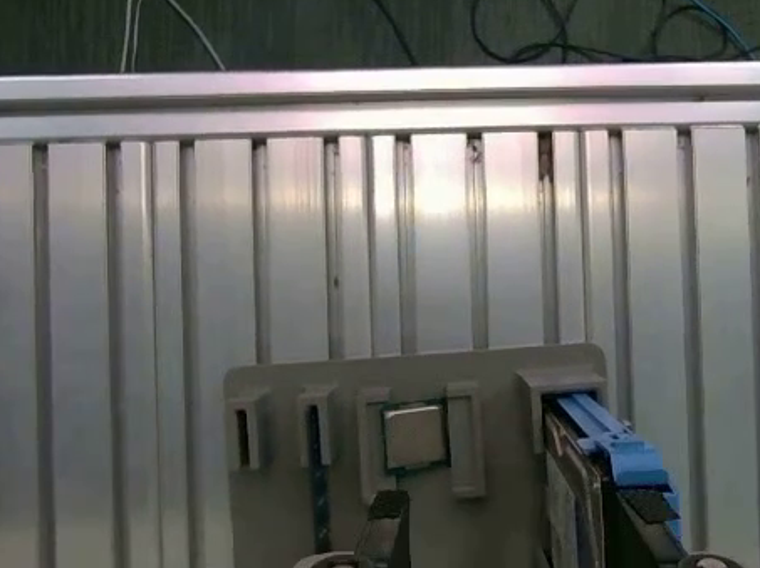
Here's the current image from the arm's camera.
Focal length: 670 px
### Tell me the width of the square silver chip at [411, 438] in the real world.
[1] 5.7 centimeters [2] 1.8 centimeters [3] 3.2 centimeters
[3] 3.2 centimeters

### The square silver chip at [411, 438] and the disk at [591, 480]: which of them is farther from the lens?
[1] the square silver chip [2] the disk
[1] the square silver chip

